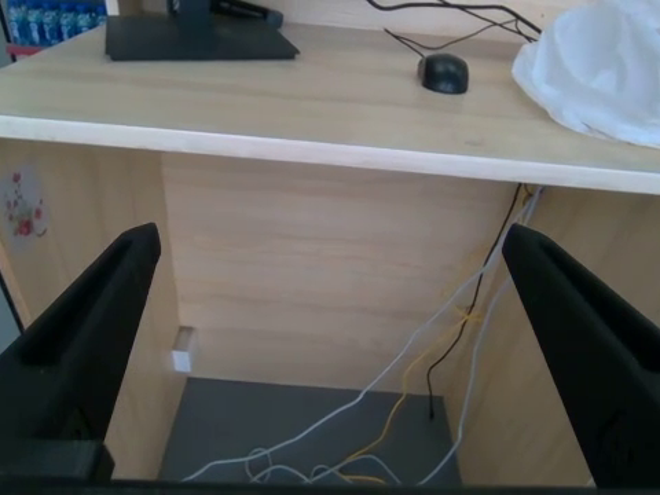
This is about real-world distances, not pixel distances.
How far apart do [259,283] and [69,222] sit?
536 millimetres

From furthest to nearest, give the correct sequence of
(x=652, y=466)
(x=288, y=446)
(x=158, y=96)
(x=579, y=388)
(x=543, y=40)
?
(x=288, y=446)
(x=543, y=40)
(x=158, y=96)
(x=579, y=388)
(x=652, y=466)

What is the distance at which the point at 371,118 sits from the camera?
0.423m

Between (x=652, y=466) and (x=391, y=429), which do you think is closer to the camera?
(x=652, y=466)

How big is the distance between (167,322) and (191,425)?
31.8cm

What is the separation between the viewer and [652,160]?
0.419 m

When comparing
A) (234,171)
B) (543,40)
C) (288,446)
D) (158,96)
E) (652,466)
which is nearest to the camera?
(652,466)

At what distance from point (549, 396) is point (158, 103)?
787 mm

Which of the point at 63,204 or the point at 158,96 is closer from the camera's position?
the point at 158,96

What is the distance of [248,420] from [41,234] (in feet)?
2.673

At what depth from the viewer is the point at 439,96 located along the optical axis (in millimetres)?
501

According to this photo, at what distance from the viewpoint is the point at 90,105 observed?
378 millimetres

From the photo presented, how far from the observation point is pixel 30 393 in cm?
7.0

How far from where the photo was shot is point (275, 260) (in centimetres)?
101.1

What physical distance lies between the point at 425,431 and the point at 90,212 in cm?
98.5

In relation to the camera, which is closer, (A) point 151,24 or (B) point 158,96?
(B) point 158,96

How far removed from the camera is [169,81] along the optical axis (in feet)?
1.485

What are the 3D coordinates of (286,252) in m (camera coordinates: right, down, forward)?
(-0.102, 0.012, 0.998)

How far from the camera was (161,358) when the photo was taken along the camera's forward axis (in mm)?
984

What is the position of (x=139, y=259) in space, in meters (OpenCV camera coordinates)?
(-0.050, 0.003, 0.113)

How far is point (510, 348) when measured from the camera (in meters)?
0.947

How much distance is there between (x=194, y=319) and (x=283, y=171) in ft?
1.596

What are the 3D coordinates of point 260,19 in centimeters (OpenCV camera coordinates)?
(-10.3, -32.9, 64.8)
